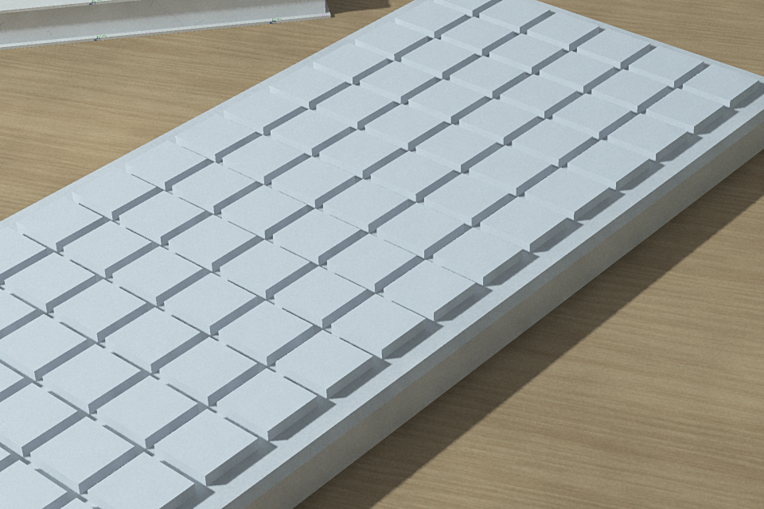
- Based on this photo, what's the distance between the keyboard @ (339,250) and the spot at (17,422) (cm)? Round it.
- Best guess: 10 centimetres.
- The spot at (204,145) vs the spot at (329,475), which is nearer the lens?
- Going with the spot at (329,475).
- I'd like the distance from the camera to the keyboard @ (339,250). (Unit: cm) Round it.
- I'd say 44 centimetres.
